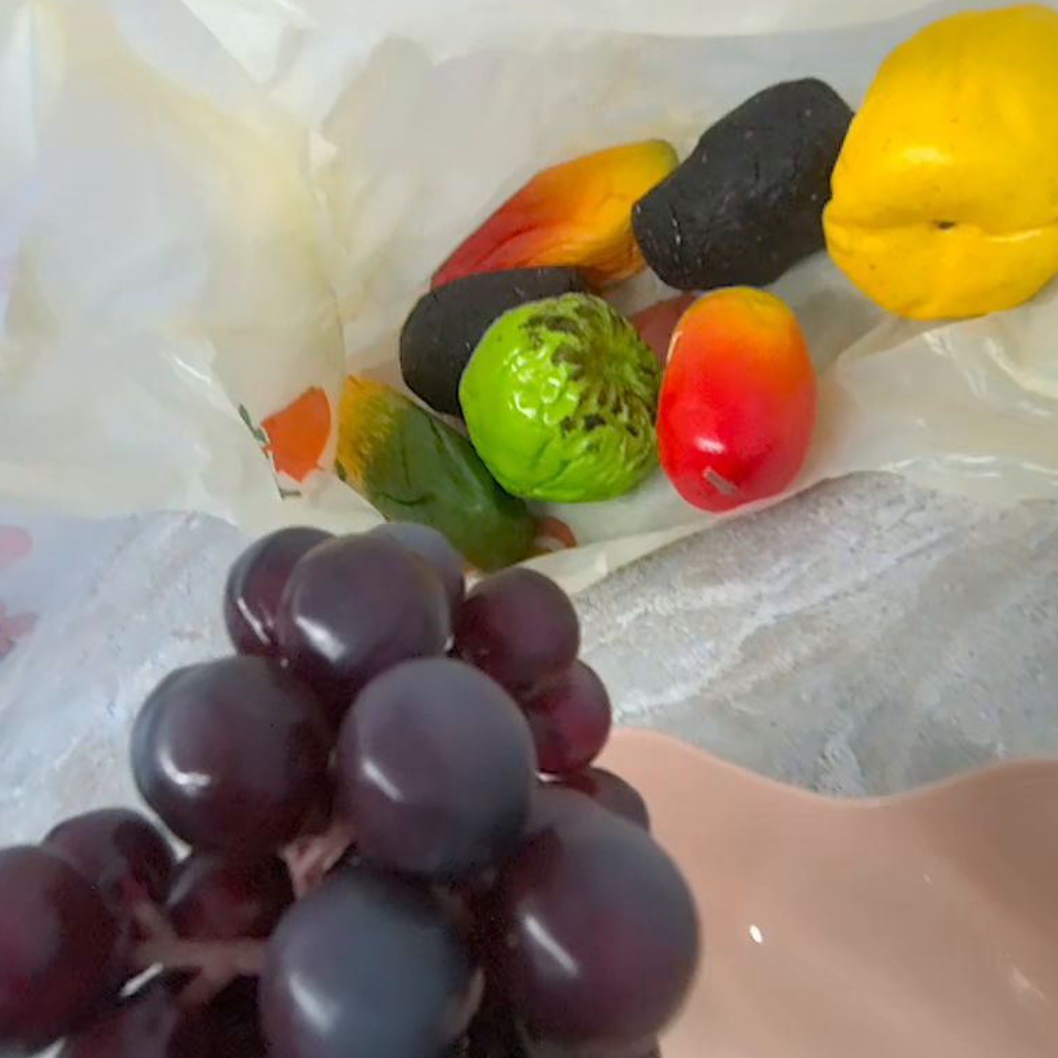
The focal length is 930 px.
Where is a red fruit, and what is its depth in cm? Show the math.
Pixel: (741, 387)
Endpoints: (736, 289), (736, 506)
Apparent size = 506 - 289 = 217 px
Physical size ≈ 6.5 cm
Depth = focal length · physical size / apparent size = 930 · 6.5 / 217 = 27.9 cm
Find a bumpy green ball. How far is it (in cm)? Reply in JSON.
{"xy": [566, 376], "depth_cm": 30.2}
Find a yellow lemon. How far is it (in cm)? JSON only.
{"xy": [972, 185], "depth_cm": 25.1}
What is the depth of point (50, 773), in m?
0.497
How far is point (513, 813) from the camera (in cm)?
8.7
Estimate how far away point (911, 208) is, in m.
0.264
